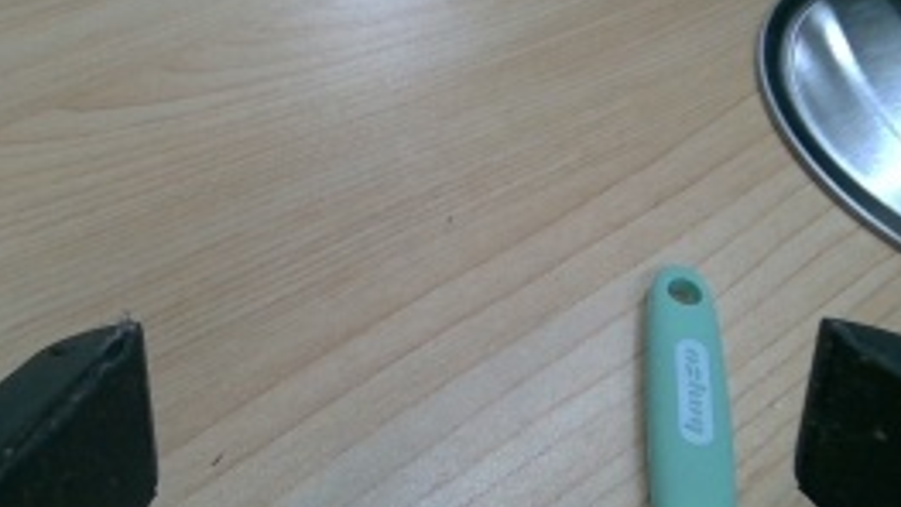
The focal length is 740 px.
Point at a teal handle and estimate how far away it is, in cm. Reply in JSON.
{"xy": [690, 409], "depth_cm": 15.4}
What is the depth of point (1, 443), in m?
0.06
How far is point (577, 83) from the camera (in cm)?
21.3
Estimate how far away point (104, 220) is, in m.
0.18
